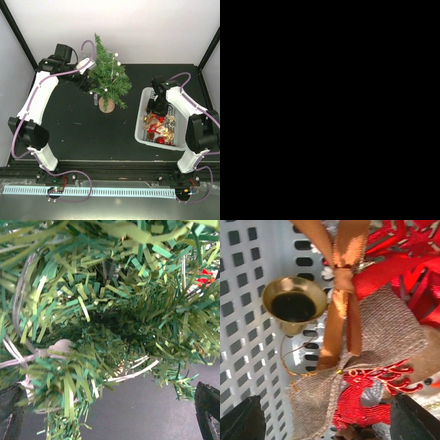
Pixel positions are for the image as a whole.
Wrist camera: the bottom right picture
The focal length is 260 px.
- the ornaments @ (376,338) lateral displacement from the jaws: right by 27 mm
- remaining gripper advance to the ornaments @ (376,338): 53 mm
